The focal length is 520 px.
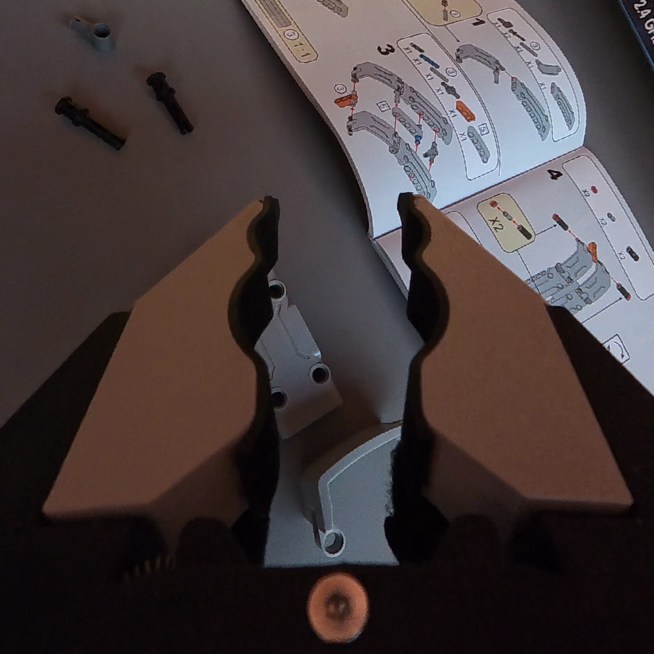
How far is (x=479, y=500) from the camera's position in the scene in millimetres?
70

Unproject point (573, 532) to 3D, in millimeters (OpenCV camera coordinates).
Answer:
(29, 23, 64)

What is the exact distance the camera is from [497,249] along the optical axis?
0.208 meters

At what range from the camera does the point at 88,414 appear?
79 mm

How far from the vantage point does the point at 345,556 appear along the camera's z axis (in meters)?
0.179

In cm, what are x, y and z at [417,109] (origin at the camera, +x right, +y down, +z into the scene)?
(3.6, -8.8, 19.5)

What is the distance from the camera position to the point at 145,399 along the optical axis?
8.0 centimetres

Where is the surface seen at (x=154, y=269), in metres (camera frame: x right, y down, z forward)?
(-0.058, -0.021, 0.177)

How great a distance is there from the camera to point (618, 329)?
21.9cm

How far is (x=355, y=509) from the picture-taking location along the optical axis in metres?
0.181

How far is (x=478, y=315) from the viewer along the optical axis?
0.091 m

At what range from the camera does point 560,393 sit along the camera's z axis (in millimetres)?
78
